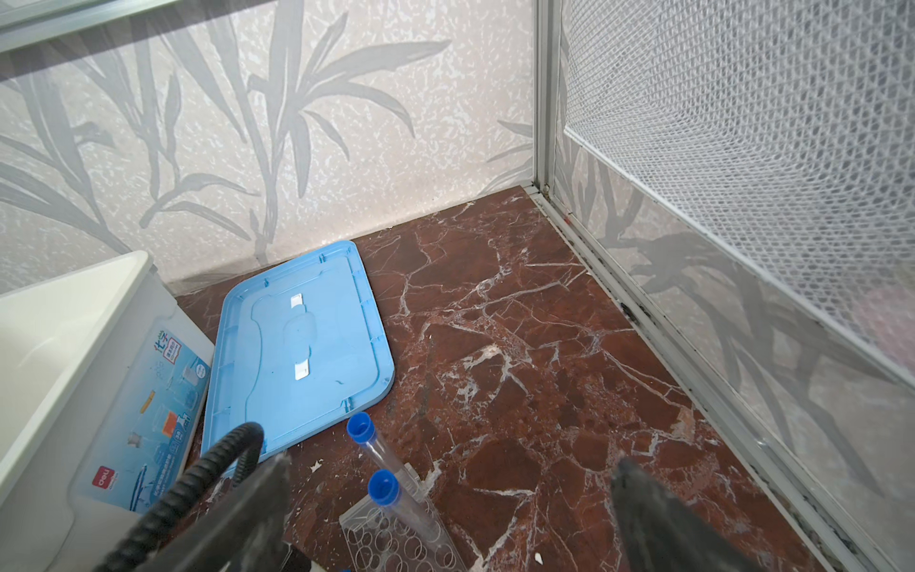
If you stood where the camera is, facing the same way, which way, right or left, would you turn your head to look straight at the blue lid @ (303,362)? left
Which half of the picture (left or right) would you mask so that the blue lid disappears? left
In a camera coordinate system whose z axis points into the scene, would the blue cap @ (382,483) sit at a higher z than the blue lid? no
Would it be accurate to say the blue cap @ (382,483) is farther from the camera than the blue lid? no
